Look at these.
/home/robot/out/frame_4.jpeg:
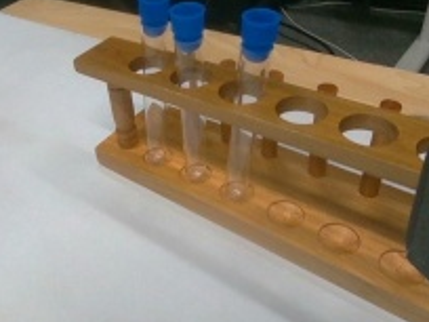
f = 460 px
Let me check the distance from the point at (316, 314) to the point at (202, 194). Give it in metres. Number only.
0.087
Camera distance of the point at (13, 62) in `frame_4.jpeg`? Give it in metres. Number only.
0.444
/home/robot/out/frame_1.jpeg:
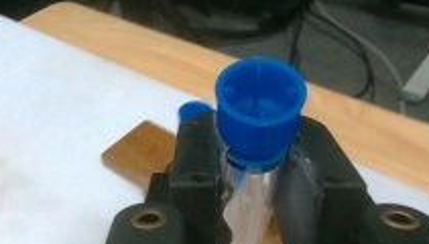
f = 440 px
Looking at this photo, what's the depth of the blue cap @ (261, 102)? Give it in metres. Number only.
0.074
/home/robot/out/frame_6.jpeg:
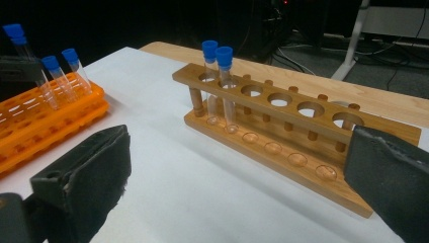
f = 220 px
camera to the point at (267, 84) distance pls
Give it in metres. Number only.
0.228
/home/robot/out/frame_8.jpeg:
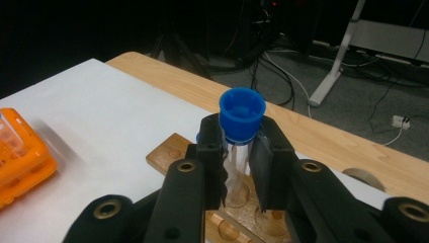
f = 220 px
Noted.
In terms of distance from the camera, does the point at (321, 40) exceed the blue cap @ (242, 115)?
yes
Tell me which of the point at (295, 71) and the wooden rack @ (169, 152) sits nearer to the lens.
wooden rack @ (169, 152)
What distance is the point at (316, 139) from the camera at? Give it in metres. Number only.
0.325
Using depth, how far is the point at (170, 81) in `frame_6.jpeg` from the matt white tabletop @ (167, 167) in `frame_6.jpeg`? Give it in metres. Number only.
0.213
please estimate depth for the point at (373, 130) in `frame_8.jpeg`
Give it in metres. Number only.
1.163
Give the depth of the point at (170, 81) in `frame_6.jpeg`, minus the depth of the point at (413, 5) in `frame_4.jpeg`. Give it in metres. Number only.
-1.476
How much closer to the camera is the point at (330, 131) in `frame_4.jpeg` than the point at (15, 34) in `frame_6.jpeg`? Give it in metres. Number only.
0.052
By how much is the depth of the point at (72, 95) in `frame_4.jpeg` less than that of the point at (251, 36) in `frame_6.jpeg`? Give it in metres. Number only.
1.197
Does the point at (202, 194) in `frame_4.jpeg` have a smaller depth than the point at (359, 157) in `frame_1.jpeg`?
yes
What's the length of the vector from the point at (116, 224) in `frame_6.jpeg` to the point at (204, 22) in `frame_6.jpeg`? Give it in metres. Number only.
1.542
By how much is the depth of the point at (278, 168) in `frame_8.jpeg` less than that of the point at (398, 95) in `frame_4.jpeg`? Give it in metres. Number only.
0.331
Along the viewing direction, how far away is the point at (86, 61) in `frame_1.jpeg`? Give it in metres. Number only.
0.461
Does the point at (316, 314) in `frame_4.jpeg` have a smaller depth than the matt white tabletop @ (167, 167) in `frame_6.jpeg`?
yes
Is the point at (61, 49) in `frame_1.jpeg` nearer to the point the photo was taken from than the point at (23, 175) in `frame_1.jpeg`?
no
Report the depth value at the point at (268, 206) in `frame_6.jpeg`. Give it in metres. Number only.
0.219
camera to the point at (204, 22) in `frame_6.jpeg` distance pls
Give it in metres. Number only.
1.544
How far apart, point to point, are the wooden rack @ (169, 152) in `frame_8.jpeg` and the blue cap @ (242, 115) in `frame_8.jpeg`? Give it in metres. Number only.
0.120
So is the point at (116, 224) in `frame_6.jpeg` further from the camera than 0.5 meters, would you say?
no
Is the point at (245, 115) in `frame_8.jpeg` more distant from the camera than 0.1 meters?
no
